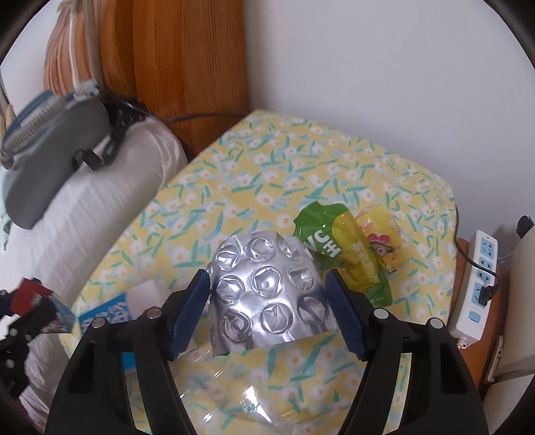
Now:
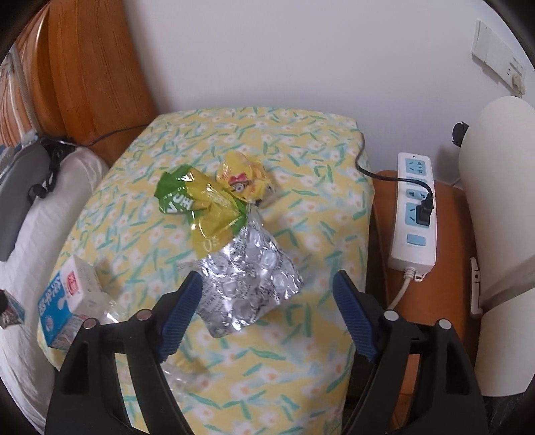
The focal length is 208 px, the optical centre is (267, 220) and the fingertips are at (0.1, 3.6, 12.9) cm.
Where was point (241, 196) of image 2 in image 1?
[381, 261]
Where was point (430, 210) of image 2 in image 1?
[492, 296]
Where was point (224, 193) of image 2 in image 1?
[370, 253]
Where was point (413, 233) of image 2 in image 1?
[474, 310]
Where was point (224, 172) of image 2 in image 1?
[363, 223]
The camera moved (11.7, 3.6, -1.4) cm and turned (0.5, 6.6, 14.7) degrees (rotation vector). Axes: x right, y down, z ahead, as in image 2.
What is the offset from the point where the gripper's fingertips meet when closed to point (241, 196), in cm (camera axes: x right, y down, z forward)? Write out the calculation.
In image 1: (381, 261)
Lens distortion: too large to triangulate
Depth ≈ 19.0 cm
Right of the camera = (x − centre x) × depth / focal length = (241 − 267) × 19.0 / 208 = -2.4 cm
Down from the camera = (y − centre y) × depth / focal length = (196 − 220) × 19.0 / 208 = -2.2 cm
Offset = (right, down, depth) − fingertips = (-2.4, -2.2, 19.0) − (0.1, 3.6, 12.9) = (-2.5, -5.8, 6.1) cm
Between the fingers? no
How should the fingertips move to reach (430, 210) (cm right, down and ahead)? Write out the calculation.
In image 1: (492, 296)
Lens distortion: too large to triangulate
Depth ≈ 17.8 cm
Right of the camera ≈ 18.2 cm
Down from the camera ≈ -1.1 cm
Offset = (right, down, depth) − fingertips = (18.2, -1.1, 17.8) − (0.1, 3.6, 12.9) = (18.1, -4.7, 4.9) cm
Between the fingers? no
